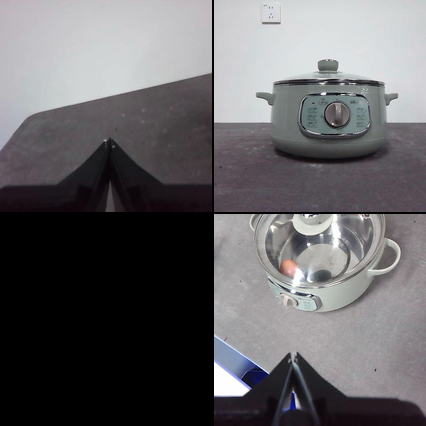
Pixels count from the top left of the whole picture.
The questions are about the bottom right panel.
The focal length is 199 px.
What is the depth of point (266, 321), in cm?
48.6
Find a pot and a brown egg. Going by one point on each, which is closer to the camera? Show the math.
Pot: pixel (338, 293), depth ~ 36.4 cm
Brown egg: pixel (289, 267), depth ~ 46.4 cm
Comparison: 36.4 < 46.4
Closer to the camera: pot
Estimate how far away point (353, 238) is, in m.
0.43
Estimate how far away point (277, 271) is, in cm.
36.9
